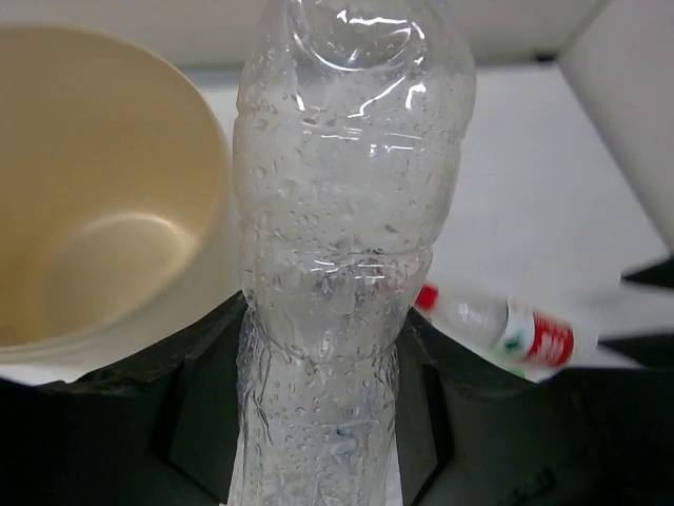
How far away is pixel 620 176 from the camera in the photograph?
0.71 m

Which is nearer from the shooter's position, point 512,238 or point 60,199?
point 60,199

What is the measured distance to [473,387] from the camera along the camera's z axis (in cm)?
6.7

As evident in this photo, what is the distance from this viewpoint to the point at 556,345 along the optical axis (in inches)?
19.19

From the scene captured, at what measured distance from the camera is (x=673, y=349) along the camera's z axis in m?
0.34

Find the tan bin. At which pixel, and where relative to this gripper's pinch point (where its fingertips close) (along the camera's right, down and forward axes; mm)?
[105, 210], offset (-255, -69, 315)

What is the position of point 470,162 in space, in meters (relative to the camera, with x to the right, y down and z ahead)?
(0.210, -0.148, 0.651)

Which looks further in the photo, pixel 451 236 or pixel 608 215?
pixel 608 215

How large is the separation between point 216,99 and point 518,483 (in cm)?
63.4

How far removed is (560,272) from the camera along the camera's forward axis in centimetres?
60.5

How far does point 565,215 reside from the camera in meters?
0.65

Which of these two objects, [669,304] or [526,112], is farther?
[526,112]

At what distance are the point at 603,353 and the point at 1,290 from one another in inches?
28.27

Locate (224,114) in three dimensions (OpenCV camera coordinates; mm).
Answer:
(-160, -203, 587)

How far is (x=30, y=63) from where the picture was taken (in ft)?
1.01

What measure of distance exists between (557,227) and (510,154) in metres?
0.14

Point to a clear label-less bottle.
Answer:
(349,200)

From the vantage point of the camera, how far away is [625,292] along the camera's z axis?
2.021 feet

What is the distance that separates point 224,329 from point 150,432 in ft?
0.15
